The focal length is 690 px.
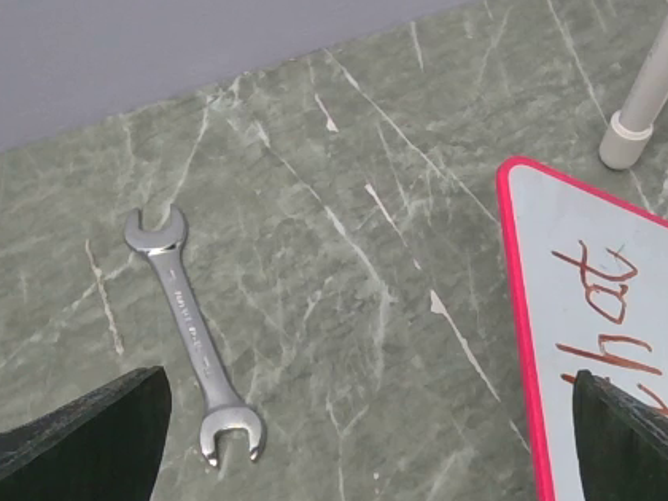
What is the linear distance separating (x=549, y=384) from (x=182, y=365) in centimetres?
27.9

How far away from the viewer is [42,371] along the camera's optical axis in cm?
49.7

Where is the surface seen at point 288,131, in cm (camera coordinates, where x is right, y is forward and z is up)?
(-3.7, 60.9, 10.2)

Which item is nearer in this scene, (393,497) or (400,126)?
(393,497)

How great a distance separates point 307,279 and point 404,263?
0.076 metres

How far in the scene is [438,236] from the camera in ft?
1.788

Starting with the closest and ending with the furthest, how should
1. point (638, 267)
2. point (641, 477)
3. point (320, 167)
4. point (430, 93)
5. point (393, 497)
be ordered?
1. point (641, 477)
2. point (638, 267)
3. point (393, 497)
4. point (320, 167)
5. point (430, 93)

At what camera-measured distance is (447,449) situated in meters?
0.452

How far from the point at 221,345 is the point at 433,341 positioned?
6.02 inches

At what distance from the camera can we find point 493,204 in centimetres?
56.0

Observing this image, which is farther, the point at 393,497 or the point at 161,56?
the point at 161,56

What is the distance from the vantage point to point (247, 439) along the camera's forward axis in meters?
0.461

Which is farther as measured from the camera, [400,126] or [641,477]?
[400,126]

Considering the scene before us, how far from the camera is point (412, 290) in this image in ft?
1.704

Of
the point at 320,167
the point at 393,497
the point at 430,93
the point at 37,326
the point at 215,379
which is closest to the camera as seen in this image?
the point at 393,497

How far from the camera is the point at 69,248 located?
551 millimetres

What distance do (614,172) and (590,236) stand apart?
0.218m

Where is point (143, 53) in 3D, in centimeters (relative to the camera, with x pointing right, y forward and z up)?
(-15.4, 59.4, 16.1)

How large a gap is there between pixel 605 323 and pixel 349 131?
32.1cm

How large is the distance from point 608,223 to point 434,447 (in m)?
0.186

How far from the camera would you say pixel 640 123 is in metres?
0.523

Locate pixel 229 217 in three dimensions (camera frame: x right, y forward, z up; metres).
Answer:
(-0.081, 0.562, 0.026)

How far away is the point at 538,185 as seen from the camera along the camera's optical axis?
38.6cm
